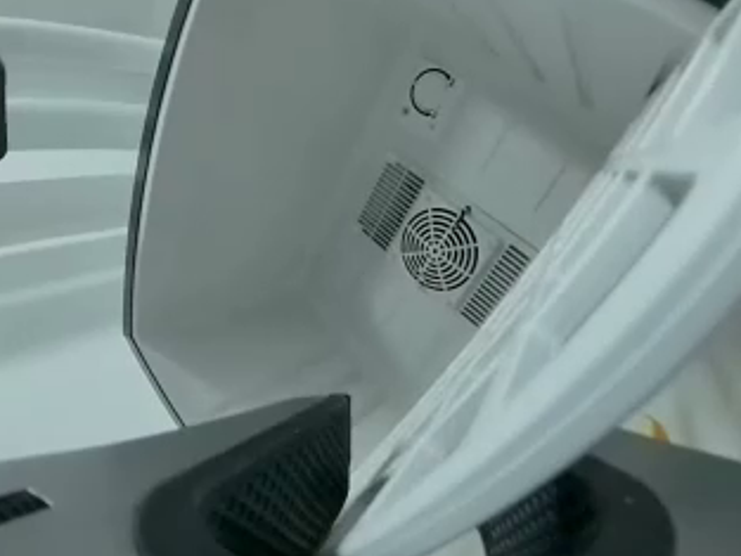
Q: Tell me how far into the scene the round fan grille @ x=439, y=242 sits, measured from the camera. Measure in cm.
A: 34.1 cm
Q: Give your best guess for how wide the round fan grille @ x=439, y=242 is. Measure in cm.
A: 7.8 cm
